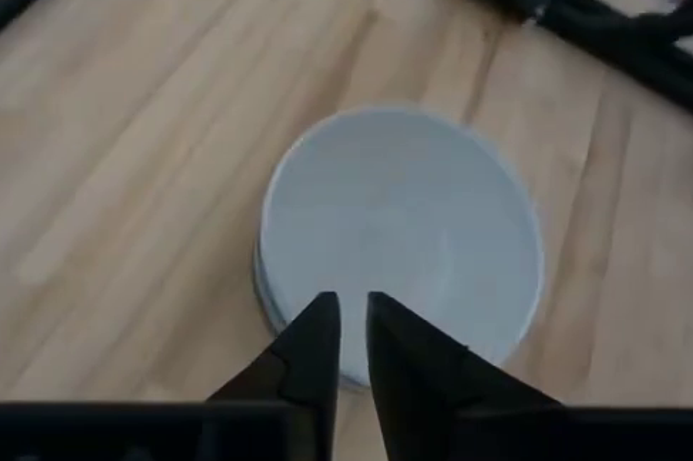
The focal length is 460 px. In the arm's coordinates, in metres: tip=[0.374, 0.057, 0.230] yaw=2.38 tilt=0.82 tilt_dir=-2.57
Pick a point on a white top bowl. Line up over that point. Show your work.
White top bowl: pixel (400, 235)
Spot straight below the gripper: (252, 409)
Offset right in the picture ≈ 0.068 m
Offset up in the picture ≈ 0.087 m
Picture right, in the arm's axes = (cos(yaw), sin(yaw)) = (cos(2.38), sin(2.38)) = (-0.724, 0.690)
Picture up, in the arm's axes = (-sin(yaw), cos(yaw)) = (-0.690, -0.724)
Move = offset right × picture right + offset up × picture up = 0.068 × (-0.724, 0.690) + 0.087 × (-0.690, -0.724) = (-0.109, -0.016) m
Goal = tip + move = (0.374, 0.057) + (-0.109, -0.016) = (0.265, 0.041) m
Length of the move = √((-0.109)² + (-0.016)²) = 0.110 m
Lined up to begin with (within 0.02 m)? 0.110 ≥ 0.02, so no
